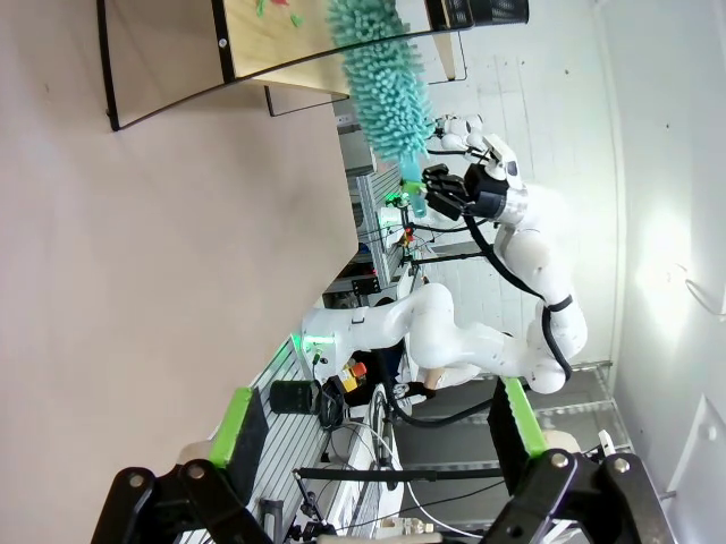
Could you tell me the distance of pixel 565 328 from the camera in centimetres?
75.9

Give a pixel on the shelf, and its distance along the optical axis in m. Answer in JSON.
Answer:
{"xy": [285, 47], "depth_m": 0.400}

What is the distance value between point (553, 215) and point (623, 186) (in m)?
2.833

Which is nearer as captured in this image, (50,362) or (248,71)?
(50,362)

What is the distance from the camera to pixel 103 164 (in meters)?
0.342

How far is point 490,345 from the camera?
945 millimetres

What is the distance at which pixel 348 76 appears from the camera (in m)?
0.513

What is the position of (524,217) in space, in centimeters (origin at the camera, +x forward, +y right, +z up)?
(71.6, 29.7, 11.4)

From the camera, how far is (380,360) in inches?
48.32

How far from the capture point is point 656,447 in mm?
2346

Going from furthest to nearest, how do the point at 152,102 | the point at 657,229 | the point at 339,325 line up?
the point at 657,229, the point at 339,325, the point at 152,102

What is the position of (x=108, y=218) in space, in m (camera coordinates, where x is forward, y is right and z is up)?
(0.348, -0.252, 0.060)

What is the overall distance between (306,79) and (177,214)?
227 millimetres

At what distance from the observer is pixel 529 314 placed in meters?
3.538

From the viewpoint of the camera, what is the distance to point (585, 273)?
3253mm

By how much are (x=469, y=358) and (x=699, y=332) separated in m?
1.973

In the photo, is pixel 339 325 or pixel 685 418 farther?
pixel 685 418

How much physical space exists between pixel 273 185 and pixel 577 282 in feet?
10.882
